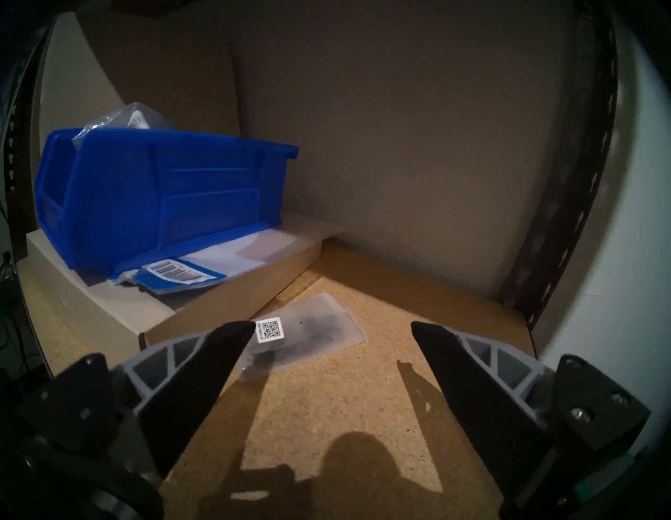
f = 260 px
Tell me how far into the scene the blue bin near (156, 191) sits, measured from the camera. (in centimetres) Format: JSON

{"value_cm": 13.3}

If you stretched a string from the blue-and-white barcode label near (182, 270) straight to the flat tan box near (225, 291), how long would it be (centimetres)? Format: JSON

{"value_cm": 2.7}

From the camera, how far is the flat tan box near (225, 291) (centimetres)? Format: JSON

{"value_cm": 14.8}

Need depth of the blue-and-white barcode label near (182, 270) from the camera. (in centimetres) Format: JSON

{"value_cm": 14.1}

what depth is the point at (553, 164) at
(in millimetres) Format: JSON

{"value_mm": 214}

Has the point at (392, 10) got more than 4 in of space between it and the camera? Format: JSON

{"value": true}

